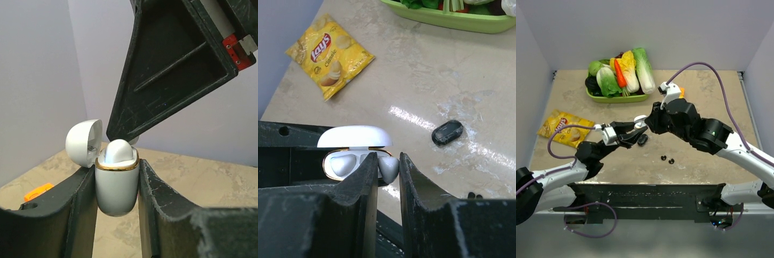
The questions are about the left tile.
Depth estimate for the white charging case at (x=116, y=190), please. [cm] Roughly 10.5 cm.
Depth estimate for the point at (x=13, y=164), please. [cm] Roughly 70.1 cm.
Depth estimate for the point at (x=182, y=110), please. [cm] Roughly 75.7 cm.
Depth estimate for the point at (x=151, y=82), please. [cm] Roughly 13.2 cm.
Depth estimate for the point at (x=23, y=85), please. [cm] Roughly 70.6 cm.
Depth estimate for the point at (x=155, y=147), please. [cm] Roughly 86.6 cm.
